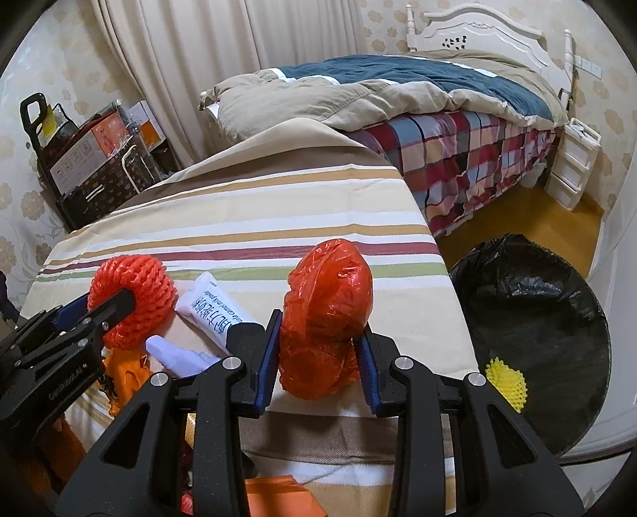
What's the depth of the spot at pixel (108, 271) in this frame?
A. 230 mm B. 121 mm C. 64 mm D. 34 mm
B

Quick one: depth of the spot at pixel (459, 209)?
A. 649 mm B. 302 mm
A

Please identify which of the spot at pixel (322, 402) and the spot at pixel (245, 246) is nearest the camera.
A. the spot at pixel (245, 246) B. the spot at pixel (322, 402)
B

How long would a straight line from the spot at pixel (459, 209) to the spot at pixel (329, 429) be?
A. 483 mm B. 724 mm
B

Which is the closer of the two, the spot at pixel (329, 429) or the spot at pixel (203, 115)?
A. the spot at pixel (203, 115) B. the spot at pixel (329, 429)
B

Check: the spot at pixel (485, 194) nearer than 1000 mm to camera?
A. No B. Yes
B

What's the as-the-crow-flies distance from the spot at pixel (245, 246) to the spot at pixel (485, 194)?
A. 2490 mm B. 1442 mm C. 835 mm D. 4300 mm
C

